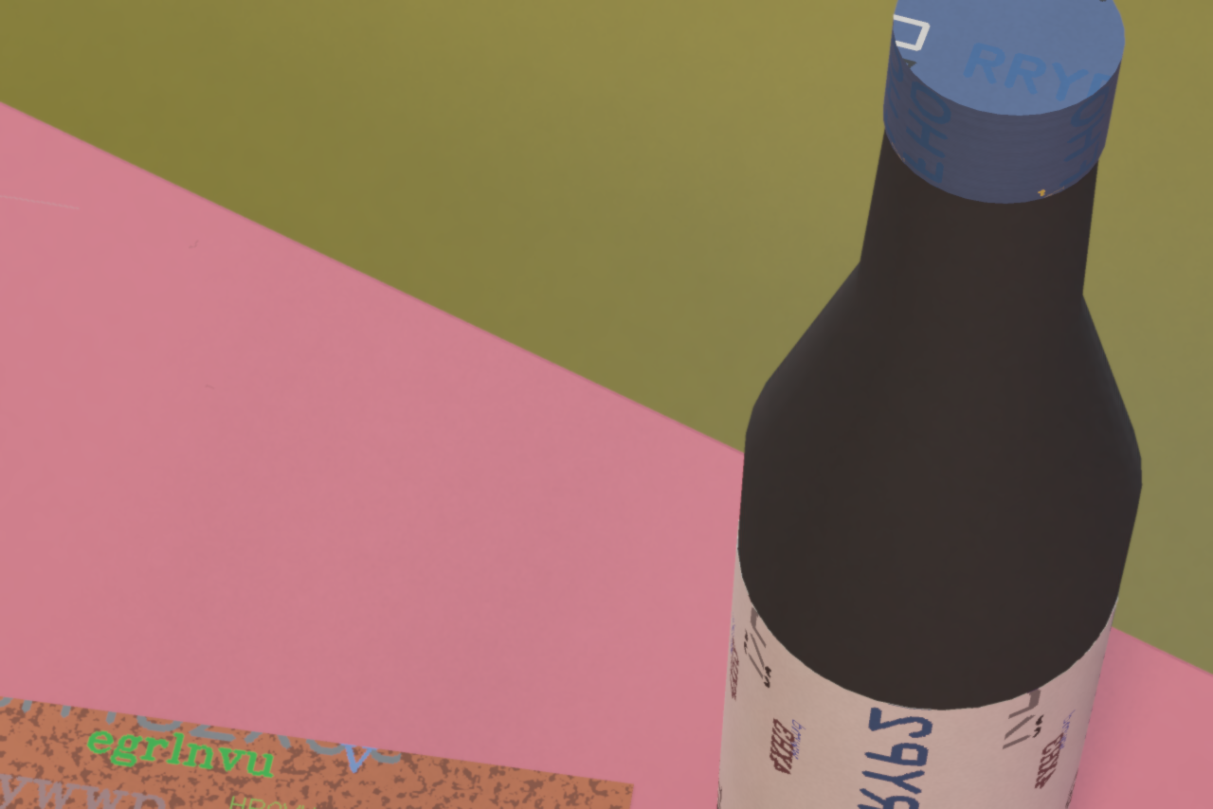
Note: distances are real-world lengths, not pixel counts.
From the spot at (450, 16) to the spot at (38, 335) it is 94.4 centimeters.
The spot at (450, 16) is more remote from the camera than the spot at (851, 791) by 109.3 centimeters.
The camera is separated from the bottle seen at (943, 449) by 48.7 centimeters.
